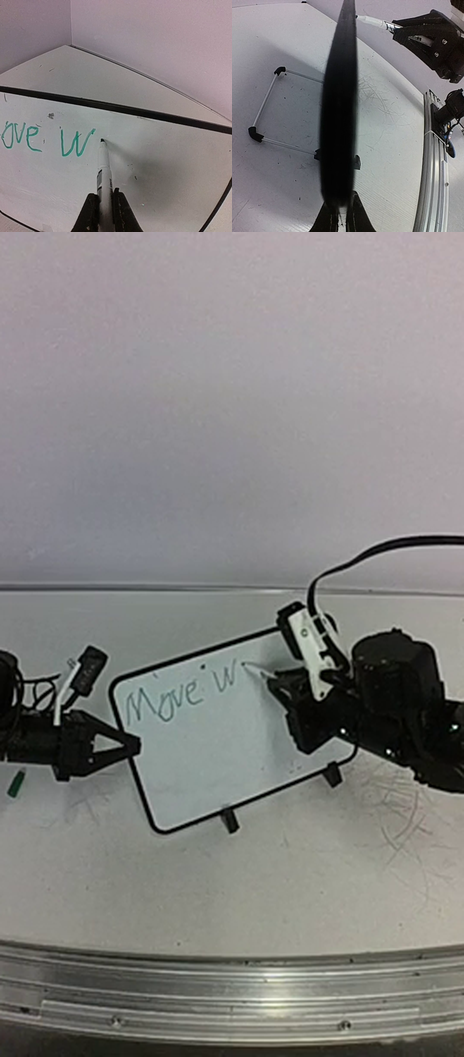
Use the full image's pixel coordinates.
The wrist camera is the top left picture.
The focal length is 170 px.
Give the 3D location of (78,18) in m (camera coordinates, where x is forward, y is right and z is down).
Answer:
(0.666, -0.169, -0.454)

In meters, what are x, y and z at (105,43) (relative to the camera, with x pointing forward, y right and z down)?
(0.653, -0.040, -0.305)

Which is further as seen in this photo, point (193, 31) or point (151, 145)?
point (193, 31)

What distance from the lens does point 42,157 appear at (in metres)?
0.149

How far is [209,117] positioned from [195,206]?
0.366 metres

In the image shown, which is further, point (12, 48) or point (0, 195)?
point (12, 48)

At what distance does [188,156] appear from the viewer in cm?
13.0

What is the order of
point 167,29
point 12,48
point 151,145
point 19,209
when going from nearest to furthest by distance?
1. point 151,145
2. point 19,209
3. point 167,29
4. point 12,48

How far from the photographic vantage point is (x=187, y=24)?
1.350 ft

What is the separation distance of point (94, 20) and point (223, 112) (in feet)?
1.980

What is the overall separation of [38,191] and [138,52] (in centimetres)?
55.4

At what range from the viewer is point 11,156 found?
0.513 ft

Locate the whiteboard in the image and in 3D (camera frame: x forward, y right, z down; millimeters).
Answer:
[171,160], at (133, 47, 37)

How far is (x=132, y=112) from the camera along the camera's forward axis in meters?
0.129

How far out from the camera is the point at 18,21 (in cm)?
49.3

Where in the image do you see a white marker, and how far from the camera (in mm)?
[104,169], 104 mm

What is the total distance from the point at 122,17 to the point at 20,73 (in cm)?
42.8

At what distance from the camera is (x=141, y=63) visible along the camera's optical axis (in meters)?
0.598

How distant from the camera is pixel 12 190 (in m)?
0.169
